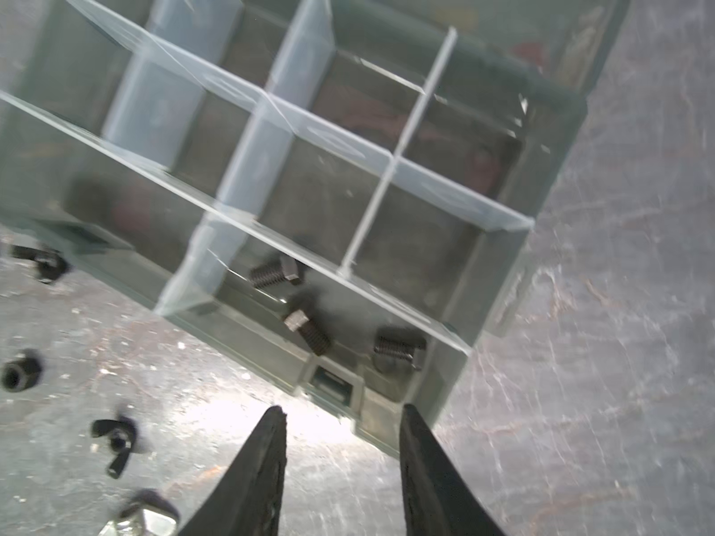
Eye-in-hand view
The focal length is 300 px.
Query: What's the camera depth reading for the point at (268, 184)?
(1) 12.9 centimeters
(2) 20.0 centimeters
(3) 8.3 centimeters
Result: (2) 20.0 centimeters
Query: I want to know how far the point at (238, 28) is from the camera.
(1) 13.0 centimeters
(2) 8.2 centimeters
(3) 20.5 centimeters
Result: (3) 20.5 centimeters
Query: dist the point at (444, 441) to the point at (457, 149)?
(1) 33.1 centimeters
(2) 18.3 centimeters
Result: (2) 18.3 centimeters
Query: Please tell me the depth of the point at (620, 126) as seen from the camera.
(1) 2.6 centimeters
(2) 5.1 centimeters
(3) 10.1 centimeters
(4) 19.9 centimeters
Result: (4) 19.9 centimeters
